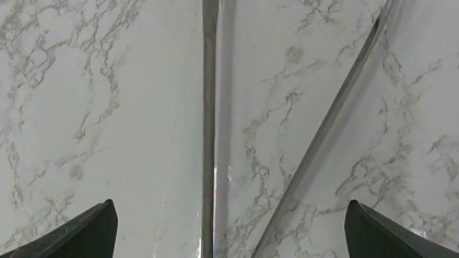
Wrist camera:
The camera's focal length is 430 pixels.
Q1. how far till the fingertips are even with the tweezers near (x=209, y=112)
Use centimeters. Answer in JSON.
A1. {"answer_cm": 14.9}

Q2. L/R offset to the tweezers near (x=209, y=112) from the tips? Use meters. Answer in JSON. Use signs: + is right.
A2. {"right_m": -0.015}

